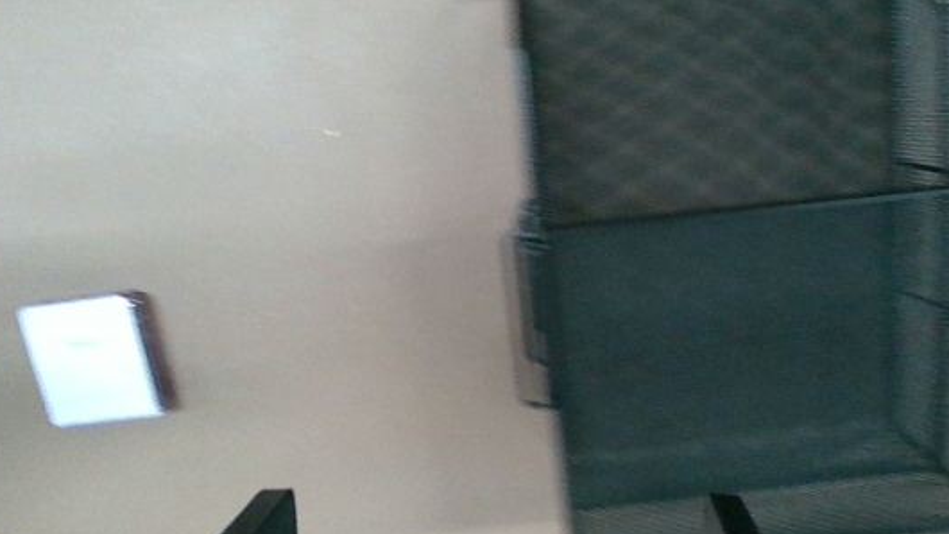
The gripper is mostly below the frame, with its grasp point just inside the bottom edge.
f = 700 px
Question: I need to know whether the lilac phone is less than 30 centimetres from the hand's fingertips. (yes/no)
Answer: no

